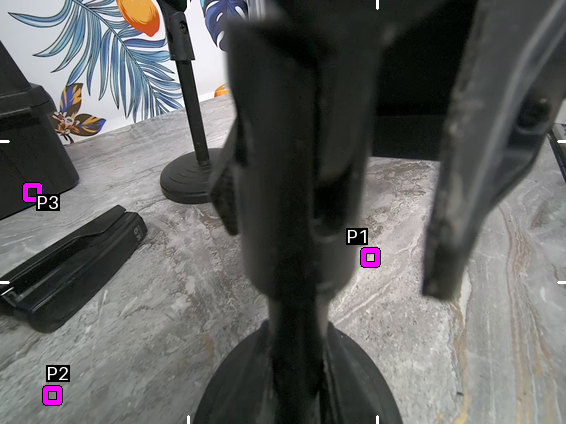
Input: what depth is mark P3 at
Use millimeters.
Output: around 298 mm
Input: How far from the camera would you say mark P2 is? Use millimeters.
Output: around 155 mm
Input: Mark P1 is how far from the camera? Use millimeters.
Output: around 215 mm
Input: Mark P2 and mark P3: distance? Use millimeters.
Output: around 244 mm
